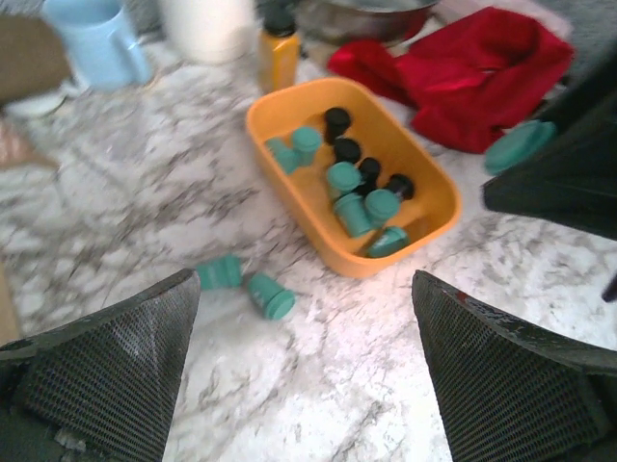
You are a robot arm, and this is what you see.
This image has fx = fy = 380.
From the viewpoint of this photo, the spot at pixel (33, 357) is 2.6 inches away.
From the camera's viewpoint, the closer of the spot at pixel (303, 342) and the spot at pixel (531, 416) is the spot at pixel (531, 416).
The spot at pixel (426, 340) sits 5.2 inches from the camera.
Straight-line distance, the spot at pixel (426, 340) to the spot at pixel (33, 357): 4.5 inches.
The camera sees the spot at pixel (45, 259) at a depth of 14.8 inches.
